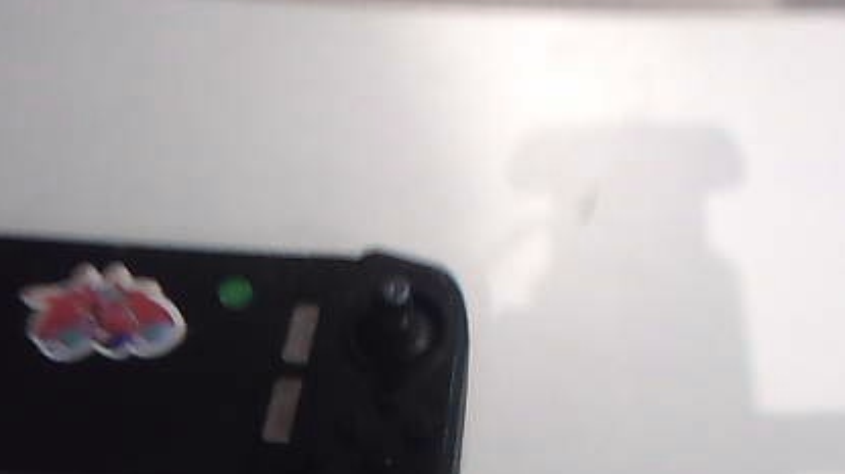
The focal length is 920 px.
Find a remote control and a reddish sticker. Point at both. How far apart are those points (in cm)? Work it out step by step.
Remote control: pixel (224, 377), depth ≈ 27.7 cm
Reddish sticker: pixel (108, 312), depth ≈ 29.0 cm
Offset across the image ≈ 4.4 cm
Depth offset = 29.0 − 27.7 = 1.3 cm
Total distance = √(offset across the image² + depth offset²) = √(4.4² + 1.3²) = 4.6 cm
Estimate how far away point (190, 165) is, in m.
0.364
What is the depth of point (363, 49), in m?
0.411
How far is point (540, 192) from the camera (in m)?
0.363
